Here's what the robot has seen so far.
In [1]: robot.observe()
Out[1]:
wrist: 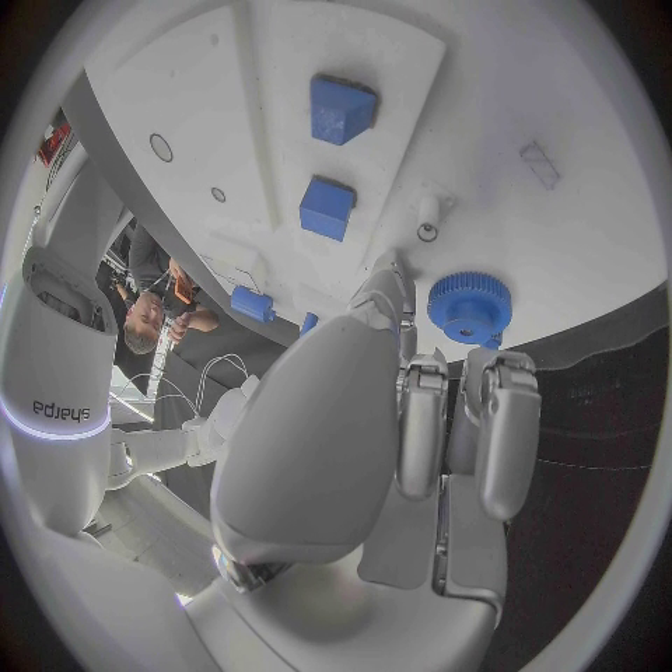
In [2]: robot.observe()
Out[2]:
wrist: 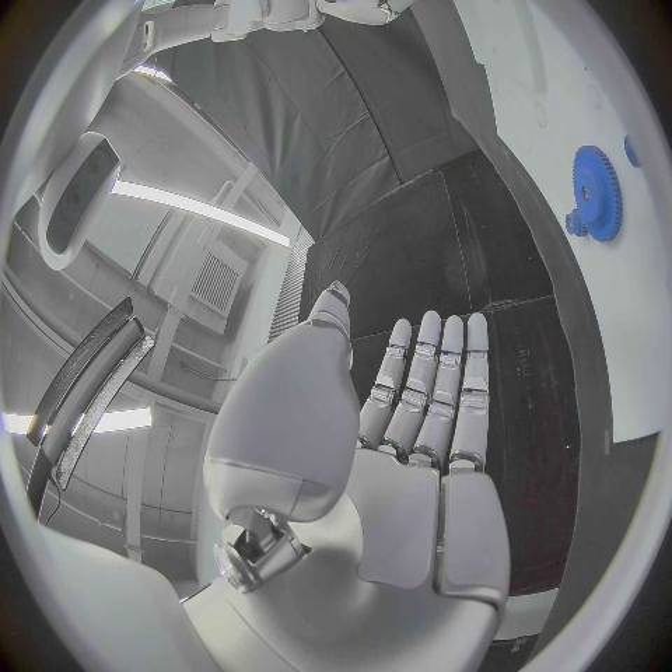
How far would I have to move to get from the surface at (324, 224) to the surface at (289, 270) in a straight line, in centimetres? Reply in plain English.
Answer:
Straight-line distance, the surface at (324, 224) to the surface at (289, 270): 52.6 centimeters.
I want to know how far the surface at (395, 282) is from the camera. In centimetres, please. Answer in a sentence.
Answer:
In this image, the depth of the surface at (395, 282) is roughly 83.0 centimeters.
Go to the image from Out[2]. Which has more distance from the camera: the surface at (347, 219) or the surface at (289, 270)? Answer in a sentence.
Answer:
Of the surface at (289, 270) and the surface at (347, 219), the one sitting further away is the surface at (289, 270).
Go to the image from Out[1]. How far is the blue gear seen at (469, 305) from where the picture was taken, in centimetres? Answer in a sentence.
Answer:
Along the camera's viewing axis, the blue gear seen at (469, 305) is 10.0 centimeters out.
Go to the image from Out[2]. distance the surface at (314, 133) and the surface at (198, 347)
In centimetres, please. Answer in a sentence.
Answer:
From the surface at (314, 133) to the surface at (198, 347) it is 197.9 centimeters.
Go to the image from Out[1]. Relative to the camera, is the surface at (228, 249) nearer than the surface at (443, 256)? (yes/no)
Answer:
no
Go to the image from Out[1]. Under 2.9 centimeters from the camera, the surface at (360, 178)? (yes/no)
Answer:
no
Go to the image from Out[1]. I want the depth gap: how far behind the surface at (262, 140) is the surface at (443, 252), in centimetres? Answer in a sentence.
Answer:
Along the viewing axis, the surface at (443, 252) lies beyond the surface at (262, 140) by 2.6 centimeters.
